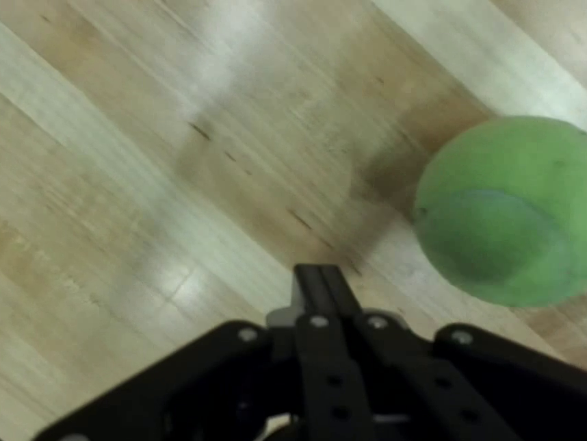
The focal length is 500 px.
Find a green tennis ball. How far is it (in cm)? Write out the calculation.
Position in the image: (523, 209)
Opposite edges: (523, 116), (523, 305)
Size in pixels = 305 − 116 = 189 px
Physical size ≈ 5.9 cm
Depth = focal length × physical size ÷ size in pixels = 500 × 5.9 ÷ 189 = 15.6 cm
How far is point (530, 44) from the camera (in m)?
0.192
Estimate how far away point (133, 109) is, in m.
0.229
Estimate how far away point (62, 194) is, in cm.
24.9
